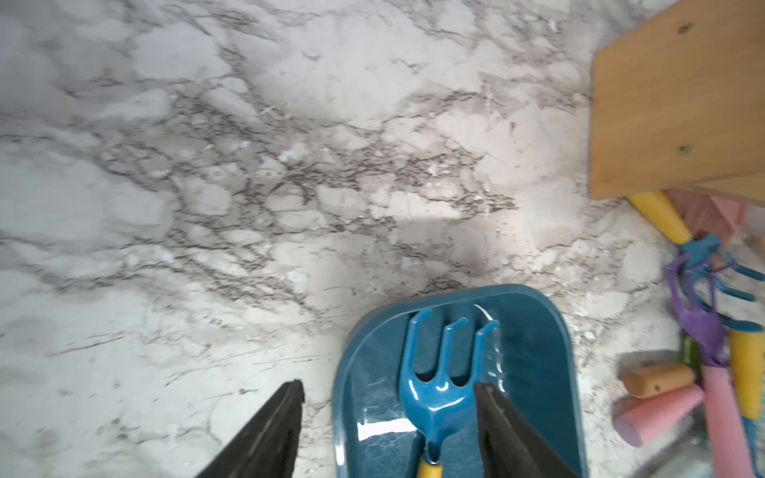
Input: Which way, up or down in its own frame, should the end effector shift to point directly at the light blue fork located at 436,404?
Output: down
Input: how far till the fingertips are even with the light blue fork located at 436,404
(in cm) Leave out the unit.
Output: 7.6
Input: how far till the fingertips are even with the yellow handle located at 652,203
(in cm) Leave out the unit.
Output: 19.4
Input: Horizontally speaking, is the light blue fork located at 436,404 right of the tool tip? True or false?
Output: True
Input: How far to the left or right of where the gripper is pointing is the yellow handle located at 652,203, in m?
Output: right: 0.267
